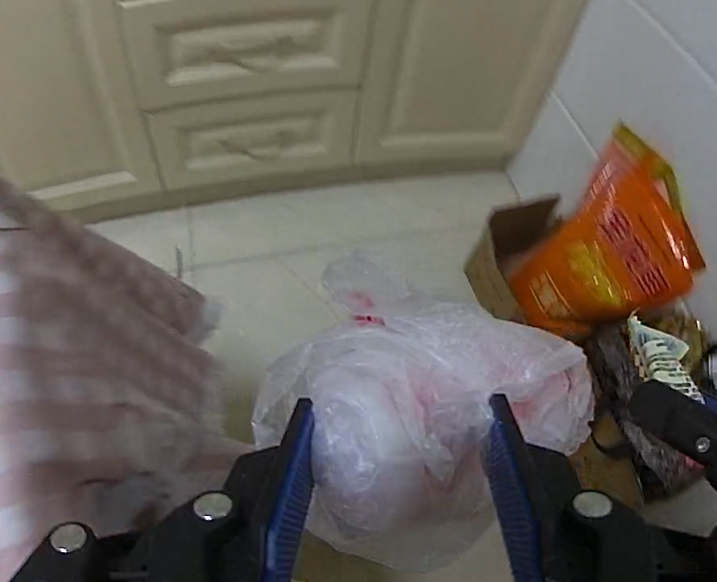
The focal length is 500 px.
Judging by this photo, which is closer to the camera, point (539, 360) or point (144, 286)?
point (539, 360)

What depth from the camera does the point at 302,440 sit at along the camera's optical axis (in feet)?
0.338

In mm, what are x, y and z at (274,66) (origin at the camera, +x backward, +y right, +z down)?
(-777, -149, -380)

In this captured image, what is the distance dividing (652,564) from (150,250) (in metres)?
1.067

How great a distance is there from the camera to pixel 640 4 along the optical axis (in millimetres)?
626

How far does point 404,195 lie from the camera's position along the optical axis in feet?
3.695

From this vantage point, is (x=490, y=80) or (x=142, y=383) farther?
(x=490, y=80)

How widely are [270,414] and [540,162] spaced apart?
41.72 inches

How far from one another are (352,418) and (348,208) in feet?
3.300

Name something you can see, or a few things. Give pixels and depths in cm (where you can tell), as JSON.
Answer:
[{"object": "cream kitchen cabinets", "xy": [250, 13], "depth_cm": 67.3}, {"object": "orange package", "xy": [612, 246], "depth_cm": 74.2}, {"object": "bulging clear plastic bag", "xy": [419, 393]}, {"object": "cardboard box", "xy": [495, 262]}]

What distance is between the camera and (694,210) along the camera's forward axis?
0.638 meters

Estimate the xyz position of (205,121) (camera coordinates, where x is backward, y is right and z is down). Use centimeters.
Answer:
(-84.5, -28.5, -30.9)

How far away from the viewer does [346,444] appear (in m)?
0.109

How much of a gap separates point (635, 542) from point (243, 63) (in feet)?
2.779

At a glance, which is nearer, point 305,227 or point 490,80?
point 490,80

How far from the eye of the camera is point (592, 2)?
2.412 ft

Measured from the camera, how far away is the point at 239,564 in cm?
6.7

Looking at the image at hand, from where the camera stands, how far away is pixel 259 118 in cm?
87.4
